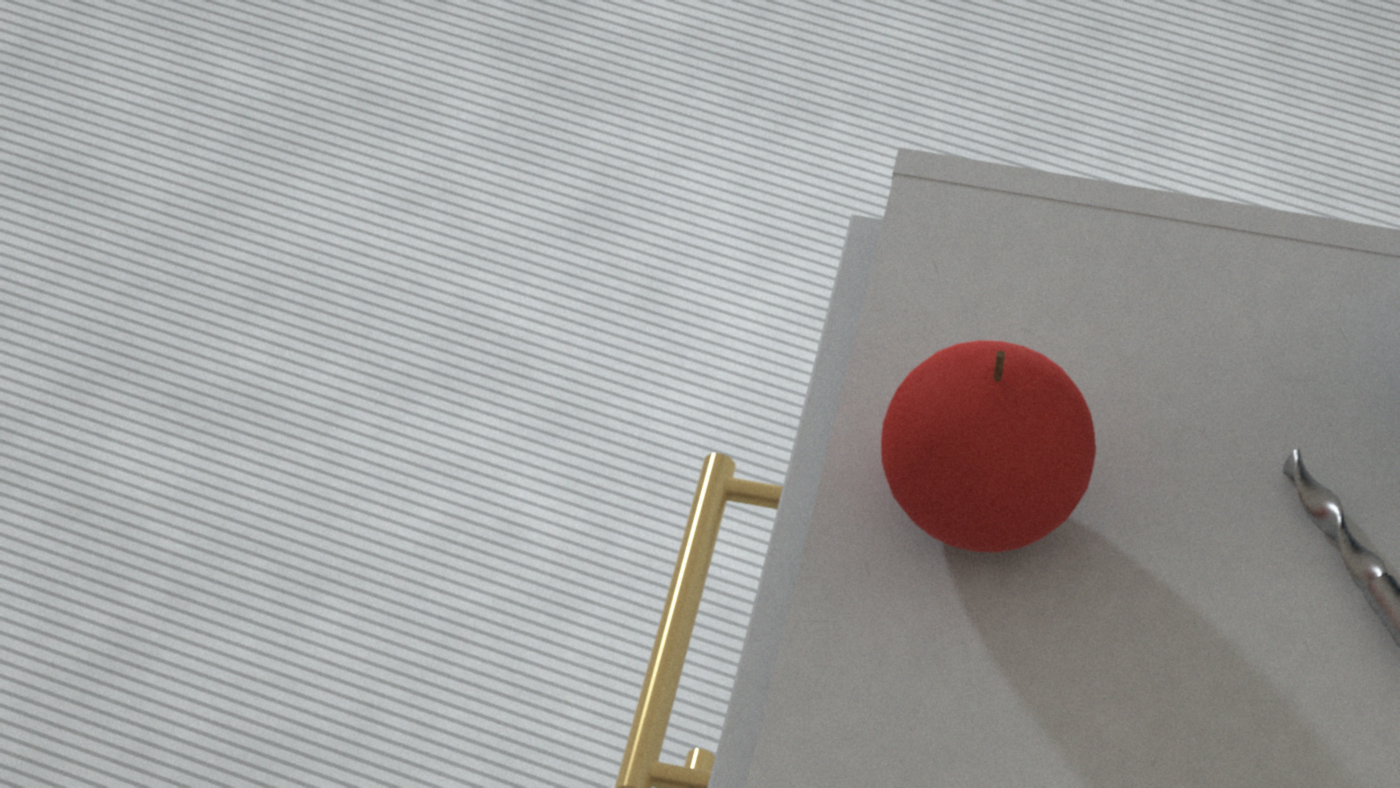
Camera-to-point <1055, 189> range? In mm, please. 1199 millimeters
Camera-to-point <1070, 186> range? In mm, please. 1200 millimeters
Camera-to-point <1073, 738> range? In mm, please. 1046 millimeters
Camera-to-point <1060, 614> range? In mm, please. 1077 millimeters
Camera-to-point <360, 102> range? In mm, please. 2169 millimeters
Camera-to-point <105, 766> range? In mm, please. 1833 millimeters
